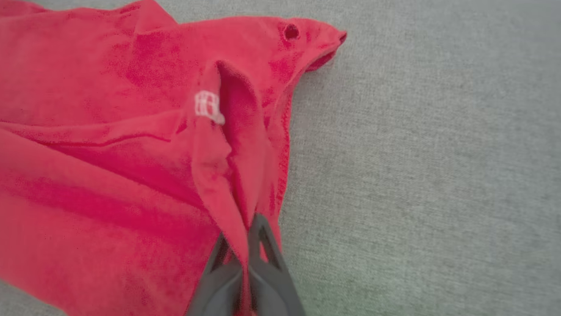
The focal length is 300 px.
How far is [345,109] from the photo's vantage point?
0.615 ft

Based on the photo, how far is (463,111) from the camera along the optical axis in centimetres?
19.3

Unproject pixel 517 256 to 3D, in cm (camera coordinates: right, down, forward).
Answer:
(11.1, 4.7, 15.4)

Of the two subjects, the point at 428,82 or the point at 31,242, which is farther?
the point at 428,82

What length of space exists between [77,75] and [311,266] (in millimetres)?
177

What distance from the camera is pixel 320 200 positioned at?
159 mm

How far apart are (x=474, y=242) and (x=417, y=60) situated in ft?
0.391

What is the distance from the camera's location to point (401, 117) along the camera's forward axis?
0.187 metres

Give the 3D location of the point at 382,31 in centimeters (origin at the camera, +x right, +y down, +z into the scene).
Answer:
(7.1, -8.9, 22.7)

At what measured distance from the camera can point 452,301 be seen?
0.468 ft

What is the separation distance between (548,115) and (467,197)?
0.084 meters

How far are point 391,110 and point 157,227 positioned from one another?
14.6 centimetres

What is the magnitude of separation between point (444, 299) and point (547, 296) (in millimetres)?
48

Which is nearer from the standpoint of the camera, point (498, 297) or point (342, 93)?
point (498, 297)

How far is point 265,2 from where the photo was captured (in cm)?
24.0

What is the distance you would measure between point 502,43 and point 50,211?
11.88 inches

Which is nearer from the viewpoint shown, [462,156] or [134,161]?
[134,161]

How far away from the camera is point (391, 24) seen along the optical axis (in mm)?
233

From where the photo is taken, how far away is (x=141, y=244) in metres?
0.133

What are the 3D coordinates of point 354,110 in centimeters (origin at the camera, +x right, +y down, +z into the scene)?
(4.3, -2.8, 18.7)

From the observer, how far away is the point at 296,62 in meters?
0.163
